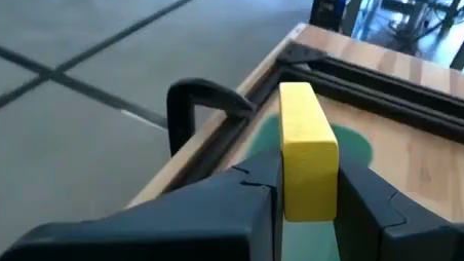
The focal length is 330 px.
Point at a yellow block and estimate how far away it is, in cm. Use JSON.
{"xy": [308, 142], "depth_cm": 9.0}
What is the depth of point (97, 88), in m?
1.589
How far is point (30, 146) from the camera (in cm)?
128.7
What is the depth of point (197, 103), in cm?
37.1
